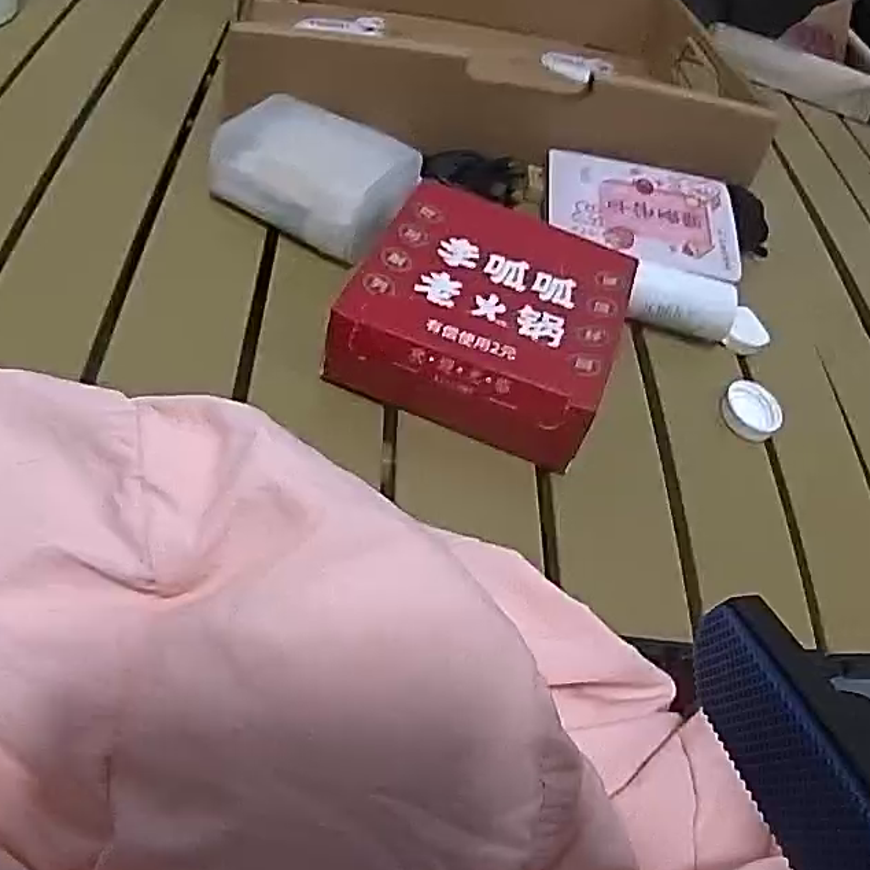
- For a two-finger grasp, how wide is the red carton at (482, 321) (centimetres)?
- 10.4 cm
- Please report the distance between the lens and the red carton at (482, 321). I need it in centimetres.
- 31.6 cm
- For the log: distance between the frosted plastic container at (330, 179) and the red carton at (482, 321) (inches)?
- 4.0 in
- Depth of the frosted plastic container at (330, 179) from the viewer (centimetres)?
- 36.7 cm
